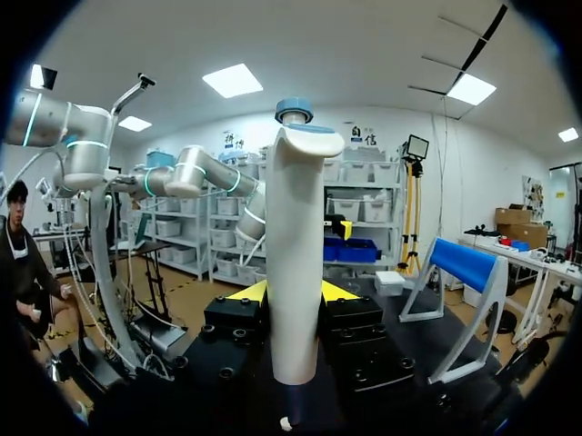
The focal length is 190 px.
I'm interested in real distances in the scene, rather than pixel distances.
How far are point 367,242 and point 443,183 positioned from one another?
1.47m

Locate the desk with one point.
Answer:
[427,353]

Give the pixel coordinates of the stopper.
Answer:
(285,423)

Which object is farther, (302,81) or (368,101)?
(368,101)

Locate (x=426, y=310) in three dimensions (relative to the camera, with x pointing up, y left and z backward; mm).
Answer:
(-339, -454, -485)

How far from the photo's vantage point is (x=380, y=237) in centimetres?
236.4

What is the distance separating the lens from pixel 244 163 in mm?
2263

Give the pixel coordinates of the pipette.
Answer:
(296,246)

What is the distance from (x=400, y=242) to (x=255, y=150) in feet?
7.70

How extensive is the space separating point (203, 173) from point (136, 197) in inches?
15.95

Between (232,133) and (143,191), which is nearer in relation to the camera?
(143,191)

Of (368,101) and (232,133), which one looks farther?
(232,133)

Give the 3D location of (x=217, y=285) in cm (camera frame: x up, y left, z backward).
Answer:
(-99.1, 104.5, -231.9)

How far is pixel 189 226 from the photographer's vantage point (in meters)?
3.02

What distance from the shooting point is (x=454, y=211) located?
2.10m

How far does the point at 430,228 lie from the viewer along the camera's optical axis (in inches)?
86.46

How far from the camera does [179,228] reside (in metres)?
2.93

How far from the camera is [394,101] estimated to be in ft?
6.92

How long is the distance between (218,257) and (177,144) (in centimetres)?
245.4

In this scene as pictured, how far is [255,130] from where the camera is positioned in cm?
278.2
